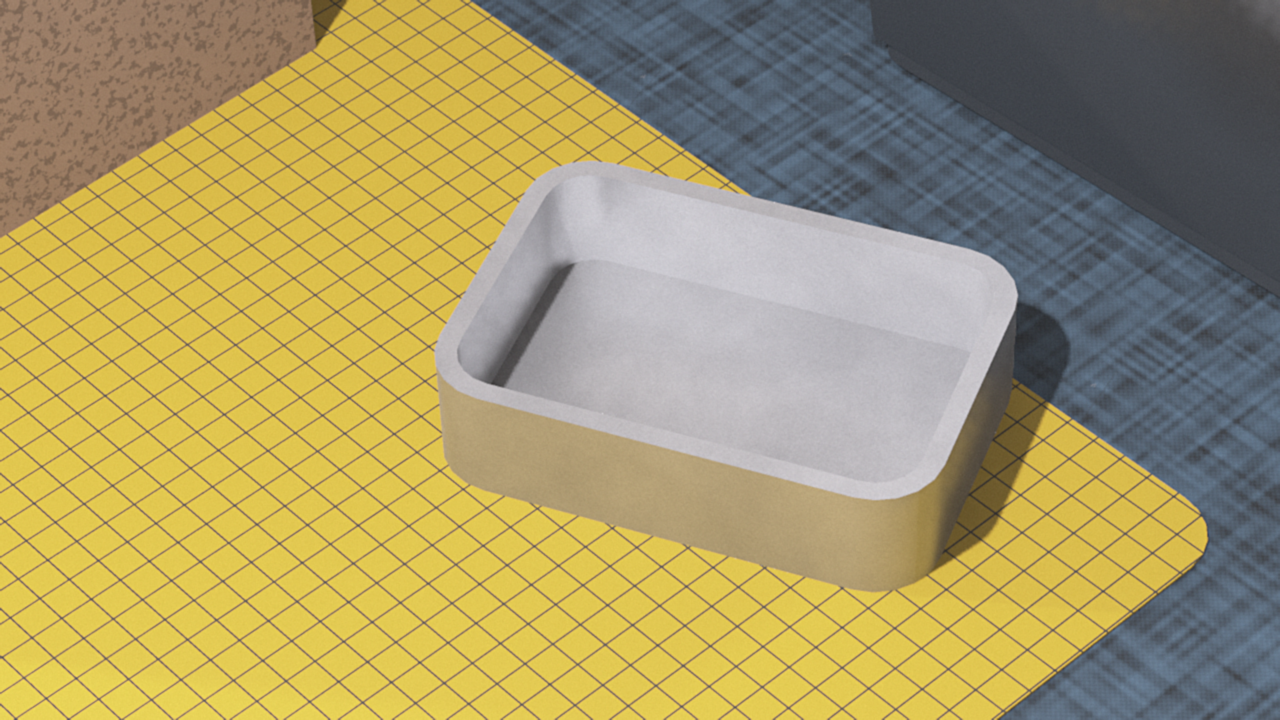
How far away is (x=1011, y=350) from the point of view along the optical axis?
38.34 inches

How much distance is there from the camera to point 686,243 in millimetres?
1010

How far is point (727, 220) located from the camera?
1.00m

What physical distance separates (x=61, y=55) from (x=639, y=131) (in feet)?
0.54

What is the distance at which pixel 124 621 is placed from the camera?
0.94 m

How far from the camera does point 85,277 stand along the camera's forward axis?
103.2cm

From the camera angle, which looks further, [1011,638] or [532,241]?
[532,241]

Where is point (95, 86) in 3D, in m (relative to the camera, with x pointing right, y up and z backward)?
(-0.151, 0.076, -1.040)

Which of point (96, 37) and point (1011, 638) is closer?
point (1011, 638)

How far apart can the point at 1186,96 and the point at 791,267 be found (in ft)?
0.37

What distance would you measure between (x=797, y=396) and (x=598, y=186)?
7.9 cm

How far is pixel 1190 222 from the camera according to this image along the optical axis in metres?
1.02

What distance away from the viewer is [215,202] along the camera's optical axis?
105.2 centimetres

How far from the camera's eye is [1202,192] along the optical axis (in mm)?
1007

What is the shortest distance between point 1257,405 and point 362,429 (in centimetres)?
23.5

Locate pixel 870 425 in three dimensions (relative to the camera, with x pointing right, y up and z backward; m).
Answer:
(0.060, -0.017, -0.980)
